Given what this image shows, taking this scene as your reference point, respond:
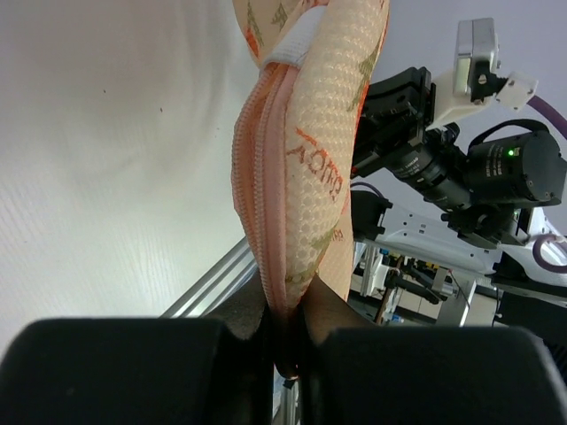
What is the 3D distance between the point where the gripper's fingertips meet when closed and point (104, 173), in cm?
18.5

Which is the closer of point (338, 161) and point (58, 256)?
point (338, 161)

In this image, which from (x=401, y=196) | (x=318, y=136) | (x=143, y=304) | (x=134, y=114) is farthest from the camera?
(x=401, y=196)

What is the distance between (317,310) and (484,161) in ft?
0.886

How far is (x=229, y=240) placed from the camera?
1.497ft

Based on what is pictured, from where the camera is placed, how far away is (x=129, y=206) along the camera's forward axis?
0.292 metres

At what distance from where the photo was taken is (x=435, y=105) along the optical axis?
0.282m

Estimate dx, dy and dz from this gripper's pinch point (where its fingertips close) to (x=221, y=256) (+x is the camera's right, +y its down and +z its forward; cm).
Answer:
(-8.5, 3.6, 29.9)

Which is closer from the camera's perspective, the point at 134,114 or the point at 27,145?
the point at 27,145

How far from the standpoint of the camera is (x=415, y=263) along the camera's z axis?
5.046 ft

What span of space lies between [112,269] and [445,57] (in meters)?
0.739

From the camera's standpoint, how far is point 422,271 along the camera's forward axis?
1496 mm

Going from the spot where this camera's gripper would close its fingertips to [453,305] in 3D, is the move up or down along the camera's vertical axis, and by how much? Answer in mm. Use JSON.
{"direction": "down", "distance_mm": 281}

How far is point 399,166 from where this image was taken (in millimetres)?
314

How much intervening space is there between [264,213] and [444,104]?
0.244m

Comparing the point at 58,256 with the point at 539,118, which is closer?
the point at 58,256

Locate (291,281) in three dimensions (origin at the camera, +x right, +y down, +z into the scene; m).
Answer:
(0.001, 0.017, 0.089)

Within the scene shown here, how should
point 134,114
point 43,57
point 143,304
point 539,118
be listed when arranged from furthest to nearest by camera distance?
point 539,118 > point 143,304 > point 134,114 > point 43,57

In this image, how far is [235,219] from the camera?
1.486ft

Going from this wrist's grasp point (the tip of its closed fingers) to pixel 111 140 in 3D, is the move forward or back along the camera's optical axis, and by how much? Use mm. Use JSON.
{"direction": "forward", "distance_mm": 110}

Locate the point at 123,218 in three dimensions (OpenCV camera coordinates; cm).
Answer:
(-13.8, 0.4, 28.9)

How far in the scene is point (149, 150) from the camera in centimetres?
29.5

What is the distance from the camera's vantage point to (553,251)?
1.402 ft

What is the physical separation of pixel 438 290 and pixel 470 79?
3.414 feet

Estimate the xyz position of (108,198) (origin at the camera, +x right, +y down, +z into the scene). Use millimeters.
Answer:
(-142, -12, 272)

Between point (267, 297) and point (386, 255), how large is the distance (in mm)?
1629

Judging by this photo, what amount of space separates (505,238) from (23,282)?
42.9 cm
